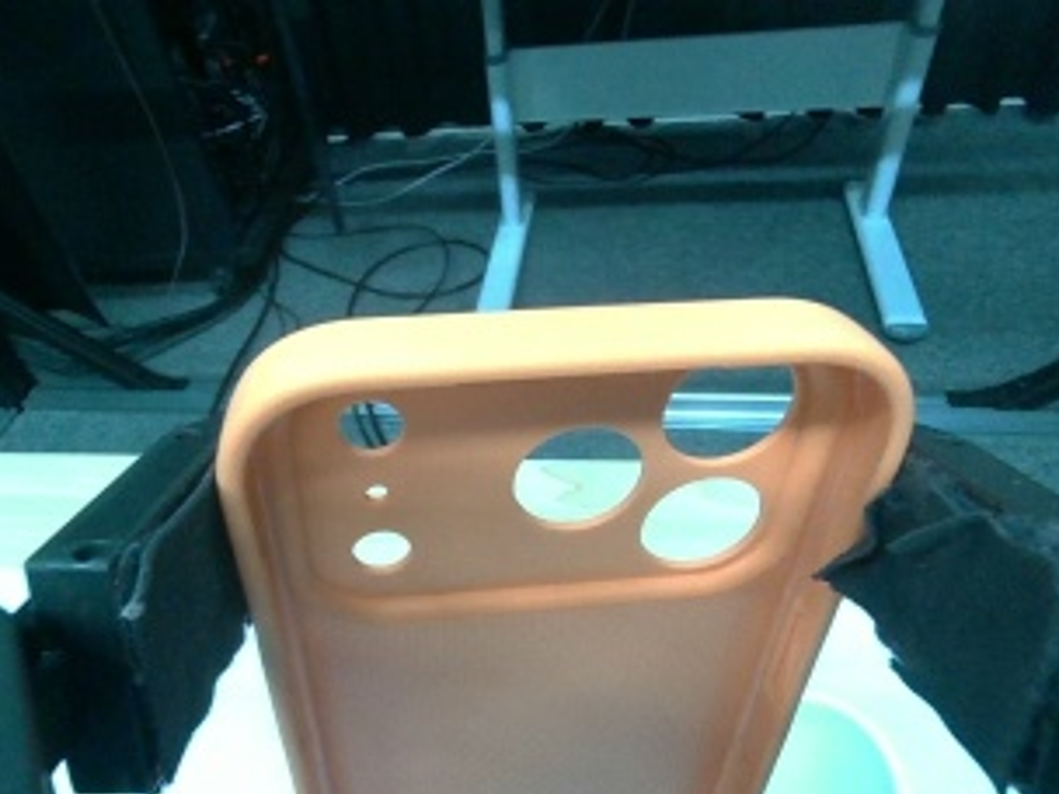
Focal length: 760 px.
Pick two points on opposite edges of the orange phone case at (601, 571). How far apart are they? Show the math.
Actual size ≈ 6.8 cm
Opposite edges: (249, 585), (824, 563)
Size in pixels = √((824 - 249)² + (585 - 563)²) = 575 px
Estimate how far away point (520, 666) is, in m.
0.100
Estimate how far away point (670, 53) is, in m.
1.408
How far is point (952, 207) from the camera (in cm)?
155.8
